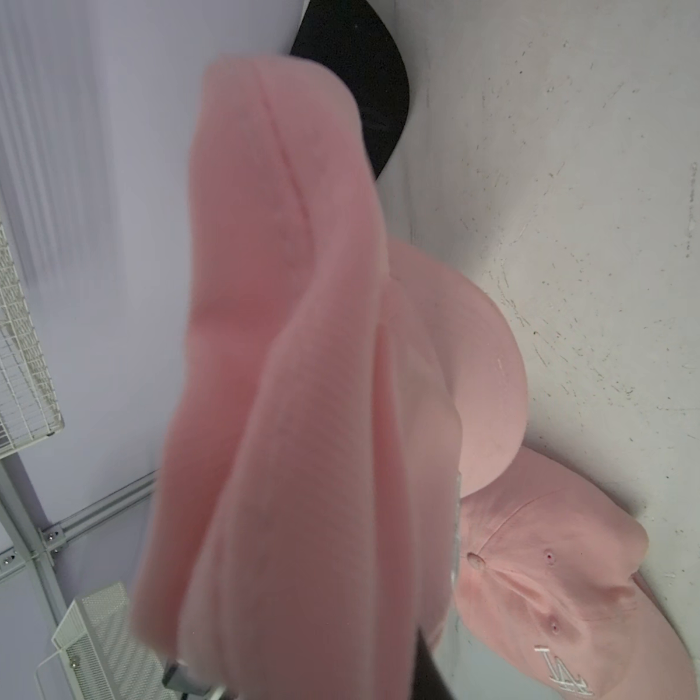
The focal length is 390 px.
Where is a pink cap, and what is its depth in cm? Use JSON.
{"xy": [555, 604], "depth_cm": 29.6}
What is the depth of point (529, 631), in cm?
31.8
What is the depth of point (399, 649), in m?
0.061
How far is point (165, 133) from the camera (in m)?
0.430
